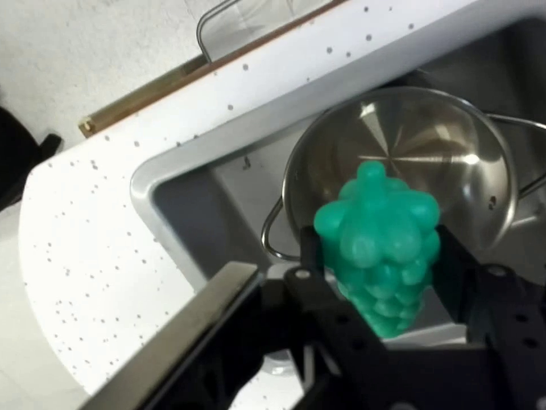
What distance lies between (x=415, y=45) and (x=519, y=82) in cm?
7.3

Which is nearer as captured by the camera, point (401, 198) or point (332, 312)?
point (332, 312)

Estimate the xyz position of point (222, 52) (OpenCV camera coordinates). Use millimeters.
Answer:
(-40, -122, 338)

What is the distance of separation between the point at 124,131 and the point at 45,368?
150.1cm

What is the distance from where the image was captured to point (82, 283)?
1.089ft

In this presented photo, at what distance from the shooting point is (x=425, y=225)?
0.142m

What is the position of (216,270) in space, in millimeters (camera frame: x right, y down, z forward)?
(-42, 49, 317)

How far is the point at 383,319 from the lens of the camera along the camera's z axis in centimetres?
15.1

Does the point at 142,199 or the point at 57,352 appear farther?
the point at 57,352

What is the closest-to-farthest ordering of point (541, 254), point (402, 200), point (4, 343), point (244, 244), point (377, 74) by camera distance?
1. point (402, 200)
2. point (377, 74)
3. point (541, 254)
4. point (244, 244)
5. point (4, 343)

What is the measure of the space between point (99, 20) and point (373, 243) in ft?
2.808

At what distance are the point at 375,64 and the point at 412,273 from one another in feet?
0.364

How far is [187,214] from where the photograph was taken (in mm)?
303

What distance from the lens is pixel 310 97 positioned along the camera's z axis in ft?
0.708

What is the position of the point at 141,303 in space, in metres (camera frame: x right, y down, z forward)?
(-0.101, 0.076, 0.333)

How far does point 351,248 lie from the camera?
0.460 feet

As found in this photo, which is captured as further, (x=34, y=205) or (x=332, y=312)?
(x=34, y=205)

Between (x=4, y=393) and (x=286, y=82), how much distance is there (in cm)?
184.1

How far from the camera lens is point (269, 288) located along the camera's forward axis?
0.123 meters

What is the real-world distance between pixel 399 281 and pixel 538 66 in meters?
0.140

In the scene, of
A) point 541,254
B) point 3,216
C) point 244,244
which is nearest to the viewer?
point 541,254

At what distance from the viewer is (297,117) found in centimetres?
22.2

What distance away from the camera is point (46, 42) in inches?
34.14
